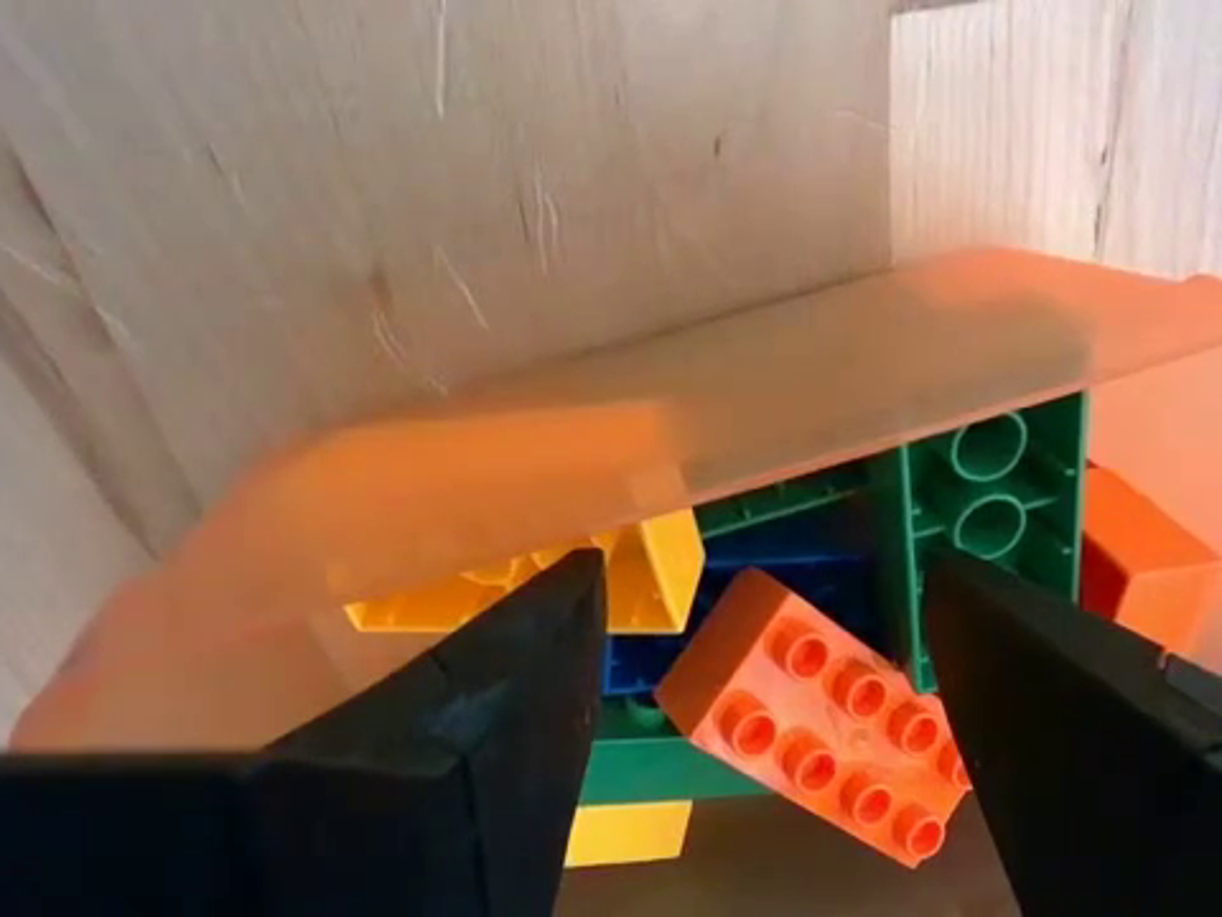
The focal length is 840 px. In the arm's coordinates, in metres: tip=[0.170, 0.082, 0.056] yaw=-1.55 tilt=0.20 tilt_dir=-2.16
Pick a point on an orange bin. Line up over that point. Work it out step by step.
Orange bin: at (719, 421)
Spot straight below the gripper: (690, 403)
Error right in the picture ≈ -0.005 m, after correcting for the viewing angle (in raw pixels, the point is right of the landing spot)
Error up in the picture ≈ 0.019 m, after correcting for the viewing angle (in raw pixels, the point is below the landing spot)
Picture right, in the arm's axes = (cos(yaw), sin(yaw)) = (cos(-1.55), sin(-1.55)) = (0.021, -1.000)
Picture up, in the arm's axes = (-sin(yaw), cos(yaw)) = (1.000, 0.021)
Move = error right × picture right + error up × picture up = -0.005 × (0.021, -1.000) + 0.019 × (1.000, 0.021) = (0.019, 0.005) m
New position = tip + move = (0.170, 0.082) + (0.019, 0.005) = (0.189, 0.087) m
Distance to move = √(0.019² + 0.005²) = 0.01965 m
Lined up to begin with (within 0.02 m)? 0.01965 < 0.02, so yes
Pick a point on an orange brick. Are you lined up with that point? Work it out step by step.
Orange brick: at (821, 709)
Spot straight below the gripper: (690, 403)
Error right in the picture ≈ 0.017 m
Error up in the picture ≈ -0.043 m
Picture right, in the arm's axes = (cos(yaw), sin(yaw)) = (cos(-1.55), sin(-1.55)) = (0.021, -1.000)
Picture up, in the arm's axes = (-sin(yaw), cos(yaw)) = (1.000, 0.021)
Move = error right × picture right + error up × picture up = 0.017 × (0.021, -1.000) + (-0.043) × (1.000, 0.021) = (-0.043, -0.018) m
New position = tip + move = (0.170, 0.082) + (-0.043, -0.018) = (0.127, 0.064) m
Distance to move = √((-0.043)² + (-0.018)²) = 0.047 m
Lined up (within 0.02 m)? 0.047 ≥ 0.02, so no
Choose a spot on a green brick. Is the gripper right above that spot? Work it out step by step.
Green brick: at (978, 523)
Spot straight below the gripper: (690, 403)
Error right in the picture ≈ 0.044 m
Error up in the picture ≈ -0.009 m
Picture right, in the arm's axes = (cos(yaw), sin(yaw)) = (cos(-1.55), sin(-1.55)) = (0.021, -1.000)
Picture up, in the arm's axes = (-sin(yaw), cos(yaw)) = (1.000, 0.021)
Move = error right × picture right + error up × picture up = 0.044 × (0.021, -1.000) + (-0.009) × (1.000, 0.021) = (-0.008, -0.044) m
New position = tip + move = (0.170, 0.082) + (-0.008, -0.044) = (0.162, 0.038) m
Distance to move = √((-0.008)² + (-0.044)²) = 0.045 m
Lined up (within 0.02 m)? 0.045 ≥ 0.02, so no
